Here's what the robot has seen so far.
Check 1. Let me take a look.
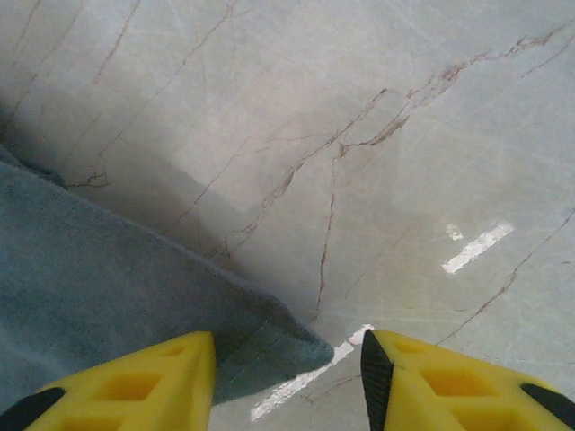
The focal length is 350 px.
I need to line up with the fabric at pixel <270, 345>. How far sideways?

To line the gripper up with the fabric at pixel <270, 345>, it needs to move 0.5 centimeters left.

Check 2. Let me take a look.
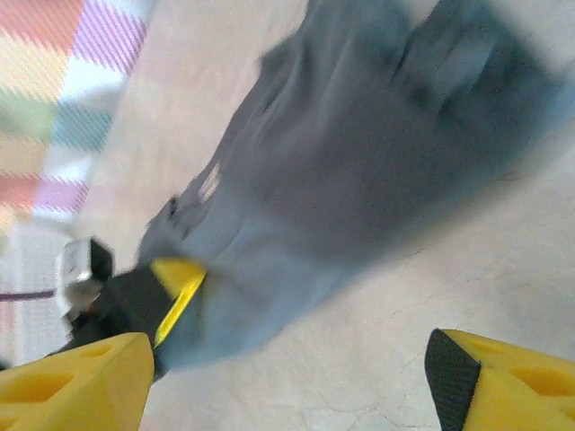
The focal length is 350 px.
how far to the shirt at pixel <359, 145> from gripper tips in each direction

To bring the fingertips to the shirt at pixel <359, 145>, the gripper must move 4.0 centimeters right, 2.1 centimeters up and 12.7 centimeters forward.

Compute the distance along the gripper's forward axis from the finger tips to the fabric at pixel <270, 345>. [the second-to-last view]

Along the tool axis, the fabric at pixel <270, 345> sits beyond the tool tip by 0.7 centimeters.

